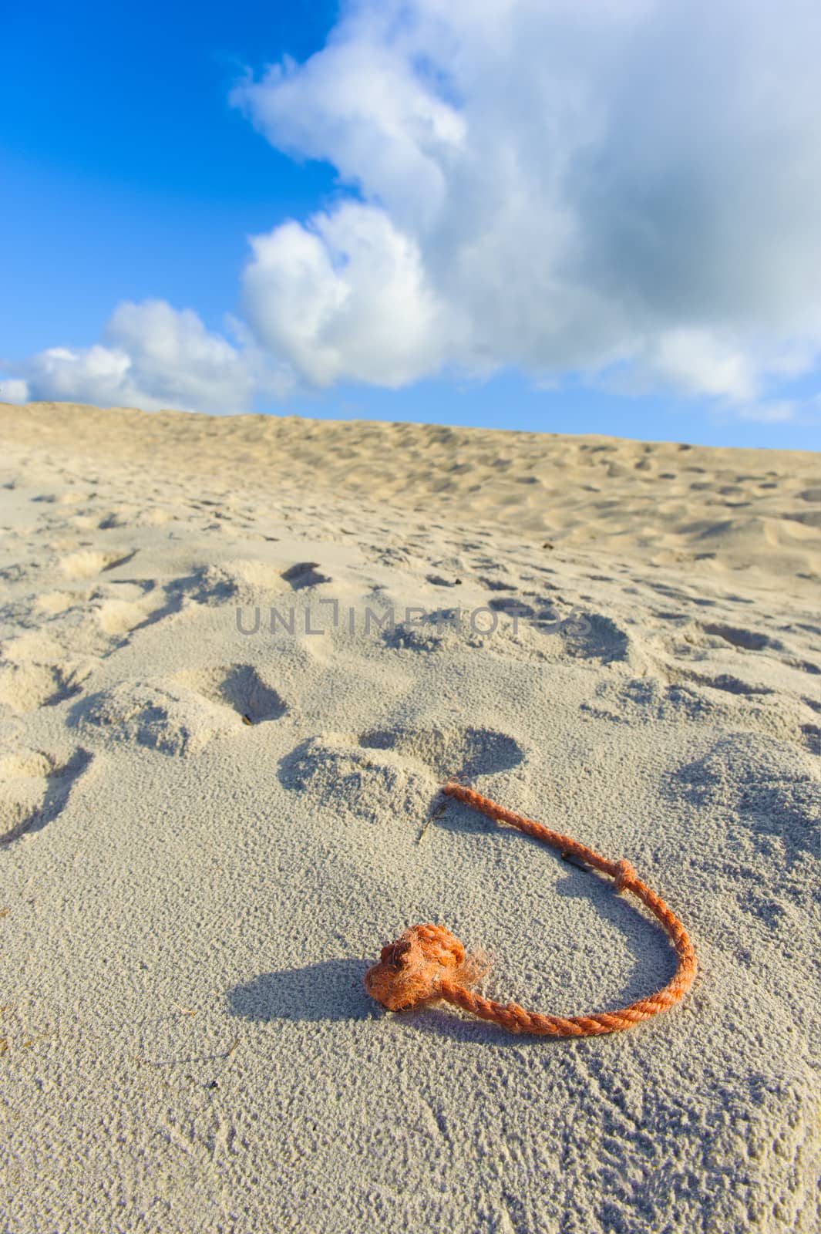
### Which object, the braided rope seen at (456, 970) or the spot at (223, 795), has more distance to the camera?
The spot at (223, 795)

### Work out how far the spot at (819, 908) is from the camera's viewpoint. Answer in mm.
Around 728mm

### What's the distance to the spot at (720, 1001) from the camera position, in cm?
Around 64.5cm

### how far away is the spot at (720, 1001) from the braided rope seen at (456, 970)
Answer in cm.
Around 20.6cm

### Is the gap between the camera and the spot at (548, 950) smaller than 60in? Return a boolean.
True

